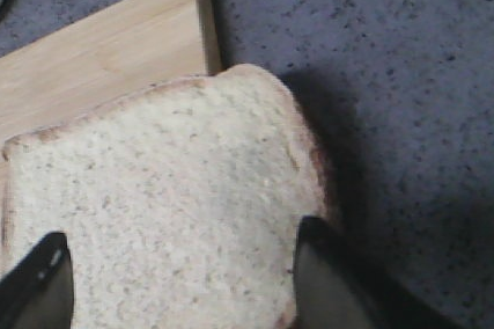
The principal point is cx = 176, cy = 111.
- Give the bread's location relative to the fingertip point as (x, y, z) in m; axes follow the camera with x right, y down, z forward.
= (-0.002, -0.004, 0.090)
